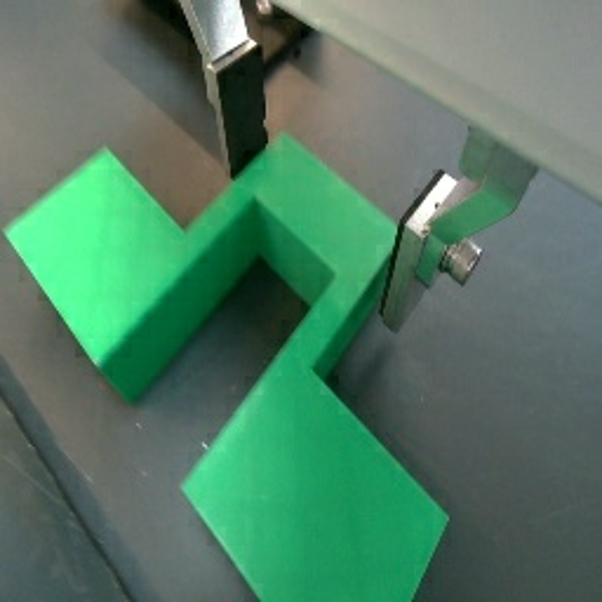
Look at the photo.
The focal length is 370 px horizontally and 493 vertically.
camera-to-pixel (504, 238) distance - 17.5 cm
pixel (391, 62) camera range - 7.1 cm
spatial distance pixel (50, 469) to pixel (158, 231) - 7.5 cm
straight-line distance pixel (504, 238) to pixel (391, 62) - 13.3 cm
